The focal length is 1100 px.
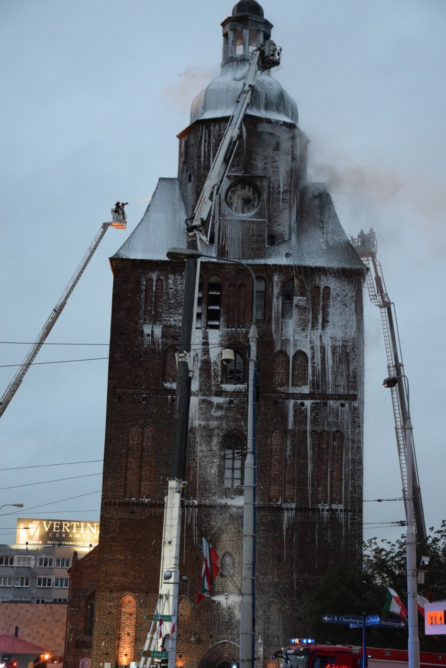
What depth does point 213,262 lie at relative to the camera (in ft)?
169

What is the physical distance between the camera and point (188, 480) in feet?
160

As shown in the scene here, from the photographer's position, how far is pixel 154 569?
47781 millimetres

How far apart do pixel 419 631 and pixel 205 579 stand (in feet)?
37.9

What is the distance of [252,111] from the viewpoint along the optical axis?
54281 mm

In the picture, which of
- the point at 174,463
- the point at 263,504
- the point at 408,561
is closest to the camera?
the point at 408,561

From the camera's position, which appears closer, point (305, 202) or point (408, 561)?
point (408, 561)

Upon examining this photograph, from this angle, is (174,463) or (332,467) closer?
(174,463)

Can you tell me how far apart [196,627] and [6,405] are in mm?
27674

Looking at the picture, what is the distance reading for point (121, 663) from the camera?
155 ft

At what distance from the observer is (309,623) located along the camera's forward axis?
46.5 metres

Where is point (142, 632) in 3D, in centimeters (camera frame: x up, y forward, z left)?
(-1283, 4734, 346)

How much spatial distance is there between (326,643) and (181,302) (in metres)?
21.9

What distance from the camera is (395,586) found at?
44.5m

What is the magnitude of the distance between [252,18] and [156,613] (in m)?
35.6

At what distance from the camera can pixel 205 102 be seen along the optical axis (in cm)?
5509

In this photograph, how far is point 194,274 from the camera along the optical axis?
42.8m

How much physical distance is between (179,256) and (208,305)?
14852 millimetres

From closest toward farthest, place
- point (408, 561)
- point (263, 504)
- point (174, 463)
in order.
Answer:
point (408, 561) < point (174, 463) < point (263, 504)

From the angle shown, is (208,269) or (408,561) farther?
(208,269)

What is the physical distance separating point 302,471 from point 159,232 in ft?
44.3

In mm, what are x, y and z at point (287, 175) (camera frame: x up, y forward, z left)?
(7745, 53625, -3152)

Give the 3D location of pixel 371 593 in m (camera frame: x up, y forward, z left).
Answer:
(-10.19, 43.12, -5.82)
